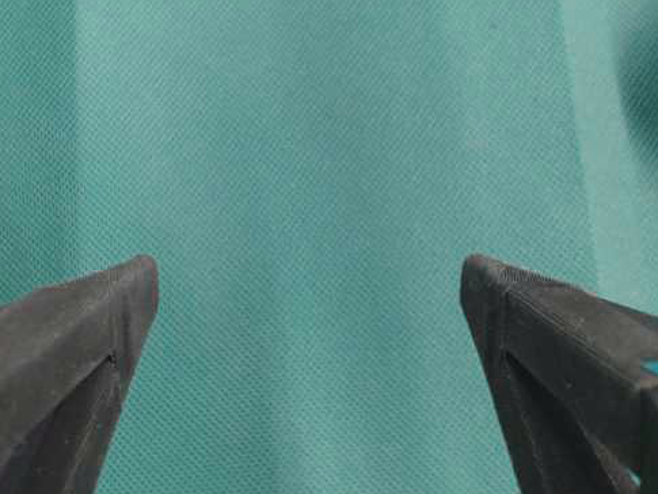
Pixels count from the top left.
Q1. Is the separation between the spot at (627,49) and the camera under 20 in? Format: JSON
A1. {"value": true}

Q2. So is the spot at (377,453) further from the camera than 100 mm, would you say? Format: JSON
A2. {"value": true}

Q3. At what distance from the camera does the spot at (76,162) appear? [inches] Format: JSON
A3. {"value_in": 8.8}

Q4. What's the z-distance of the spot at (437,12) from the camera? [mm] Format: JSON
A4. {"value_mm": 229}

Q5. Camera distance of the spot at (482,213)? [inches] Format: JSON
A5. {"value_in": 8.7}

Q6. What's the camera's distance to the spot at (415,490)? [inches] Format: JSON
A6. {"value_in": 8.3}

